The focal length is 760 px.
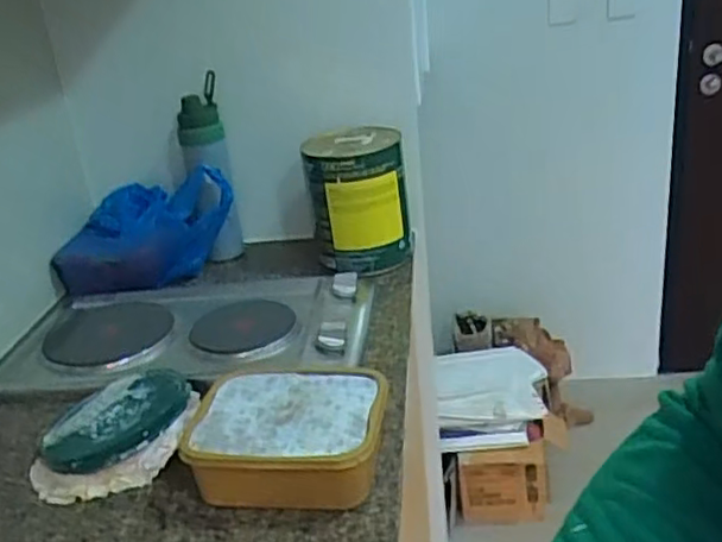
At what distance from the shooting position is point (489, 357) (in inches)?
78.33

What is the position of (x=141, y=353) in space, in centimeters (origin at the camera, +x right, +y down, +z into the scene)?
(-30.7, 11.6, 107.0)

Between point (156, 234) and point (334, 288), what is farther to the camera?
point (156, 234)

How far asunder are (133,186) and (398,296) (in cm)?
55.2

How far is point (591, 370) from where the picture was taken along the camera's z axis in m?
2.437

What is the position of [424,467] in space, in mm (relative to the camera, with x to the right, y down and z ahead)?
(152, 469, 1822)

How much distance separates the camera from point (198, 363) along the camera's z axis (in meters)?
1.043

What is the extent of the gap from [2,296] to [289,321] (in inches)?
25.69

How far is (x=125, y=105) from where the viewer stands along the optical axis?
133.2 centimetres

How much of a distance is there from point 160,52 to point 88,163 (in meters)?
0.258

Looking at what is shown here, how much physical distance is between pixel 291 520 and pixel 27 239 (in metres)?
0.913

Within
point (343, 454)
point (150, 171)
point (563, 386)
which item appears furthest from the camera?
point (563, 386)

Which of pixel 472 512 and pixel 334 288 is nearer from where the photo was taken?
pixel 334 288

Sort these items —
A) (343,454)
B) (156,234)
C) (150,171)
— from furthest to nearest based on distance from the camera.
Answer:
(150,171), (156,234), (343,454)

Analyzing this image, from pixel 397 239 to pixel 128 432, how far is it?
568 millimetres

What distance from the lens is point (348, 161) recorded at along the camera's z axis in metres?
1.173

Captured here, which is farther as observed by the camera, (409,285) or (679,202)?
(679,202)

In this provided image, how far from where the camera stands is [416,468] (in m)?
1.808

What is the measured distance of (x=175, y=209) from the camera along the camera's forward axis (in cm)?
127.3

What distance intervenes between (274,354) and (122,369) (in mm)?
206

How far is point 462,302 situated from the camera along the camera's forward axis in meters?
2.188

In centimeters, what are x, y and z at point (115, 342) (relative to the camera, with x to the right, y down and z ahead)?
(-35.1, 10.3, 109.4)

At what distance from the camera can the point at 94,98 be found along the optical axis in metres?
1.336
